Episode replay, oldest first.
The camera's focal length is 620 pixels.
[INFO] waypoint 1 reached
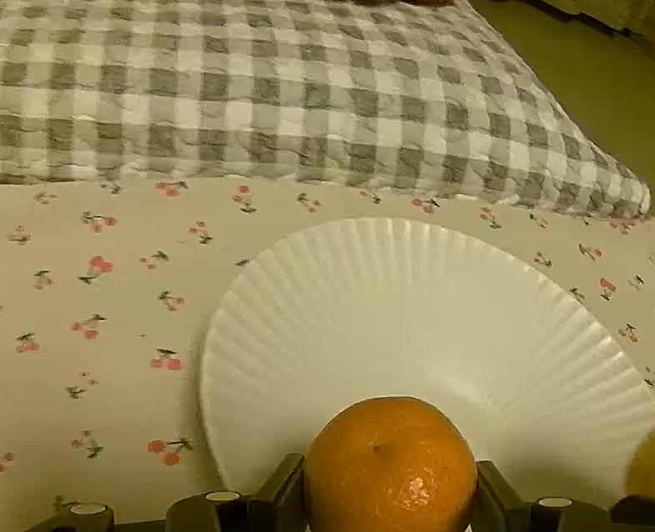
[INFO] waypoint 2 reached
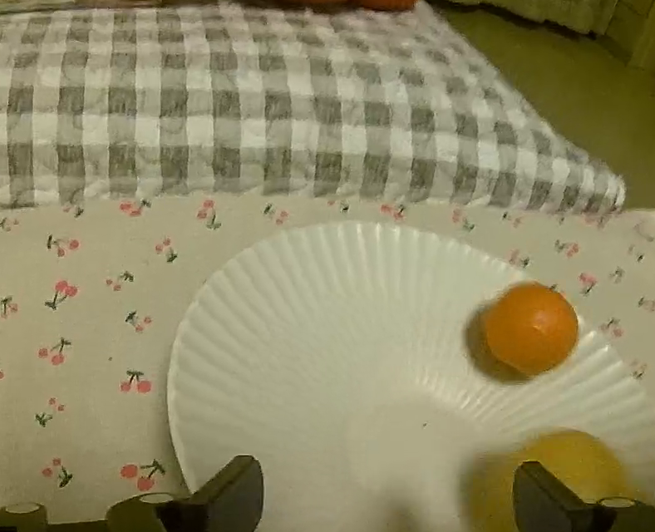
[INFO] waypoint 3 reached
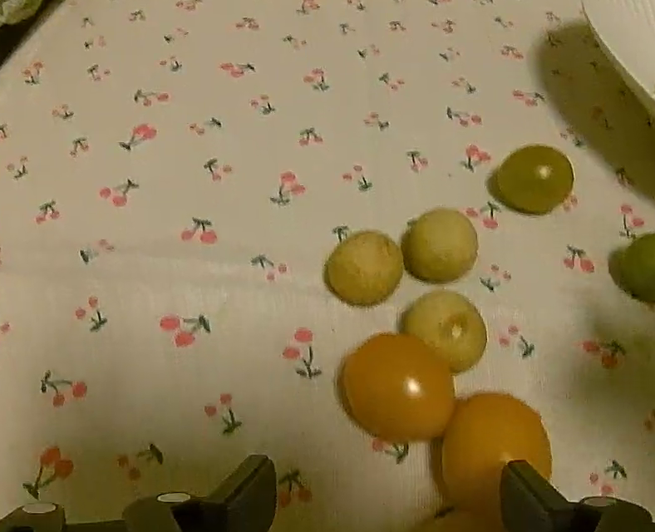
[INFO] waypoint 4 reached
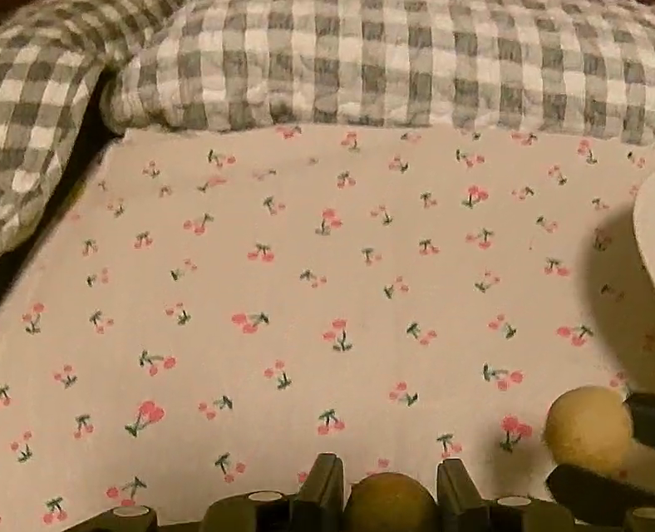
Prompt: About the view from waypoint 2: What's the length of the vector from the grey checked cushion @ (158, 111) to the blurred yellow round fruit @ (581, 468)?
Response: 27.8 cm or so.

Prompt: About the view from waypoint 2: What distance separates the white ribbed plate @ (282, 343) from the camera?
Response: It's about 23.9 cm away.

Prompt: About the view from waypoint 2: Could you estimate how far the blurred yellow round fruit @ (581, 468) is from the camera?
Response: The blurred yellow round fruit @ (581, 468) sits about 19.6 cm away.

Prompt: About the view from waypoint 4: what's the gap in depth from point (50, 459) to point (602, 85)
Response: 14.8 cm farther.

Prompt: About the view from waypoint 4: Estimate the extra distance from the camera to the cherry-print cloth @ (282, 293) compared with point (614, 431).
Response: The gap is 13.9 cm.

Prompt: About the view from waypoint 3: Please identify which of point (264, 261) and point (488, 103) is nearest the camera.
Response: That's point (264, 261).

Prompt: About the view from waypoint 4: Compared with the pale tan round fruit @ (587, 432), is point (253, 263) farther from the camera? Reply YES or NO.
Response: YES.

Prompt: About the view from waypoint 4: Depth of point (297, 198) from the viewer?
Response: I'd estimate 33.8 cm.

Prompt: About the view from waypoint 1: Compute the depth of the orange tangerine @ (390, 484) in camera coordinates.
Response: That's 12.3 cm.

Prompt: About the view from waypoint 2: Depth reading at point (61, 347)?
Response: That's 25.9 cm.

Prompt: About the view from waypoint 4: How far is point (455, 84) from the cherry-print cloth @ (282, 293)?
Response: ~18.7 cm

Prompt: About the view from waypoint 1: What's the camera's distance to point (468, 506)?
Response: I'd estimate 12.8 cm.

